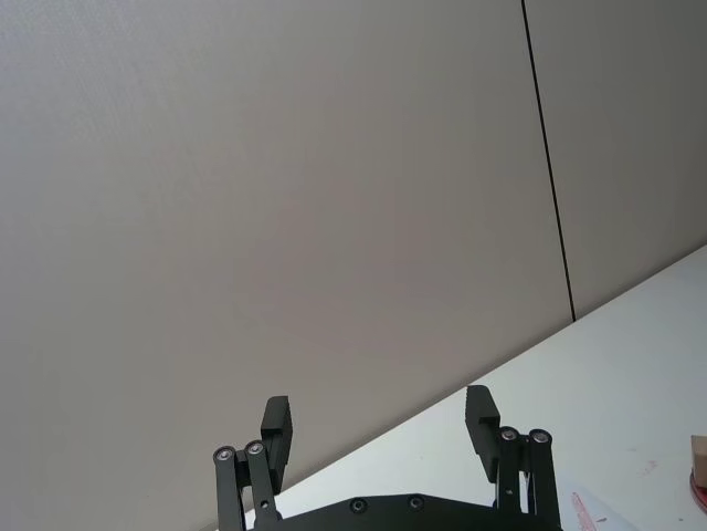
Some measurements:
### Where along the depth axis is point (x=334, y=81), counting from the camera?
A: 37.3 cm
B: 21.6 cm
A

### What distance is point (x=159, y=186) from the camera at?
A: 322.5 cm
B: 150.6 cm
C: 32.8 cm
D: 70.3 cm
C

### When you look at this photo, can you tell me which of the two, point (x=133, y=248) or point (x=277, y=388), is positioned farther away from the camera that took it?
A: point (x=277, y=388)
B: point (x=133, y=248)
A

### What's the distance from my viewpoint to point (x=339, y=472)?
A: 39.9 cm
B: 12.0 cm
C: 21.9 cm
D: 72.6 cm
A

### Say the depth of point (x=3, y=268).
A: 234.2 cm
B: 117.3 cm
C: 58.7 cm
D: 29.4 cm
D

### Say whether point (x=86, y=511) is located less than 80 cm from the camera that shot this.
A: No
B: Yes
B

